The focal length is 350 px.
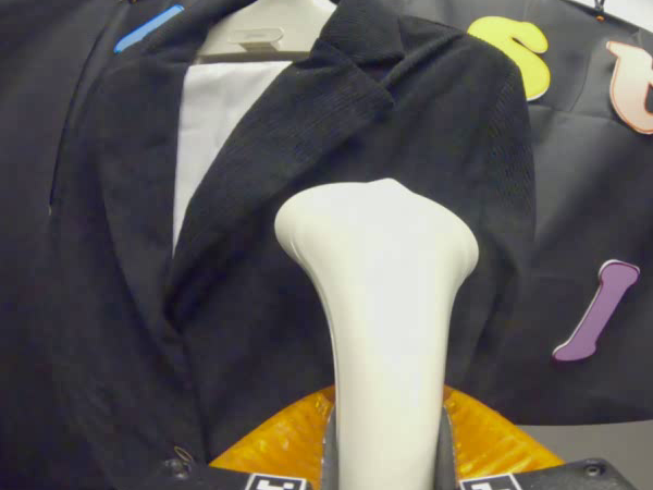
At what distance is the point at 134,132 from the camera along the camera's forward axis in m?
0.231

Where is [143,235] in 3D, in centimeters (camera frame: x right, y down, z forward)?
(-13.4, -0.8, 22.9)

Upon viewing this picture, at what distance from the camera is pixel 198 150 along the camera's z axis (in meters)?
0.240

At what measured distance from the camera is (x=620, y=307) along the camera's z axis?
0.579 meters

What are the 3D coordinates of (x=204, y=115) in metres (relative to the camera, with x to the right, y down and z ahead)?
(-0.098, -0.110, 0.239)

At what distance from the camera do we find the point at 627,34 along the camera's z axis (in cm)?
45.6

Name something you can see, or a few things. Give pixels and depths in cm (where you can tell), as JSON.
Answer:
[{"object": "dark navy ribbed jacket", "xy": [340, 170], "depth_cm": 20.5}, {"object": "plastic garment steamer", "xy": [383, 339], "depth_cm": 11.1}, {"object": "pale cream mannequin-style hanger", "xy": [274, 14]}, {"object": "grey flat tabletop", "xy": [644, 460]}]

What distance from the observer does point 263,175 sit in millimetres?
199

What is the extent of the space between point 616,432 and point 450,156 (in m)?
0.543

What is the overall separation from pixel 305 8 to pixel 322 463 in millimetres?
344

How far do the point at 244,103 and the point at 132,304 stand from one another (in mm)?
188

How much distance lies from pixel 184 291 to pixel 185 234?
4.5 centimetres

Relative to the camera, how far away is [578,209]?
0.563 meters

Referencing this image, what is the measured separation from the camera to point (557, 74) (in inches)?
21.24

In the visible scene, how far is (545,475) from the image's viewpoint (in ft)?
0.173

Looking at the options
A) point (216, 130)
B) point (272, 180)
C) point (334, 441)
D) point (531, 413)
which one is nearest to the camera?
point (334, 441)

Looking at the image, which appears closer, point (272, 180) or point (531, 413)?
point (272, 180)

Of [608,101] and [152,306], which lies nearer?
[152,306]
